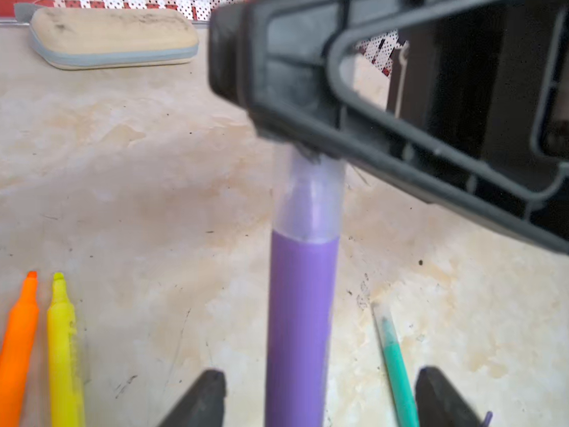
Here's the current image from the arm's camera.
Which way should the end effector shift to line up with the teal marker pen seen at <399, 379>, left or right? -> Right, that's it.
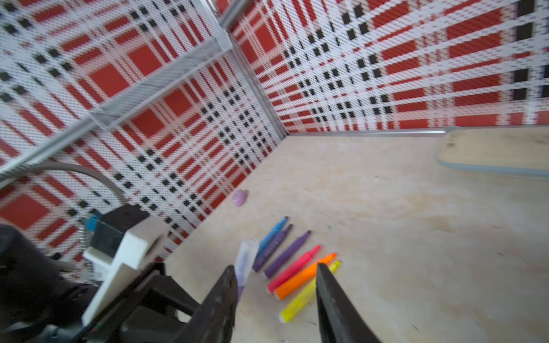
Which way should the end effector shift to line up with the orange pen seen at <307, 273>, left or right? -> Right, that's it.
